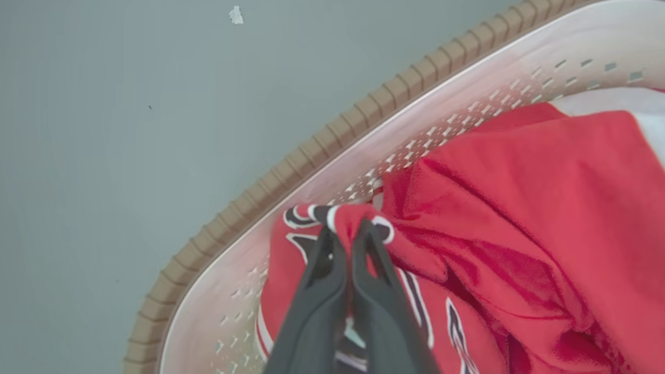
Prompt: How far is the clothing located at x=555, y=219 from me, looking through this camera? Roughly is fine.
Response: 14 cm.

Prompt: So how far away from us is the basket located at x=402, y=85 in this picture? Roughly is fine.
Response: About 13 cm from the camera.

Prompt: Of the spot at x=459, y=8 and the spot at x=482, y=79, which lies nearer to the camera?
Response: That's the spot at x=482, y=79.

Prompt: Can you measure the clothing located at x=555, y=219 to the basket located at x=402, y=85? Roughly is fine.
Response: Best guess: 8 cm.

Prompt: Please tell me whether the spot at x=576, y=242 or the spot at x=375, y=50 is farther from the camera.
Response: the spot at x=375, y=50

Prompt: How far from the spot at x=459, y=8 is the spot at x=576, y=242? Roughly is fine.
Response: Around 23 cm, point to point.

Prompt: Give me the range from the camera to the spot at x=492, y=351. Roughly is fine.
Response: Its depth is about 15 cm.

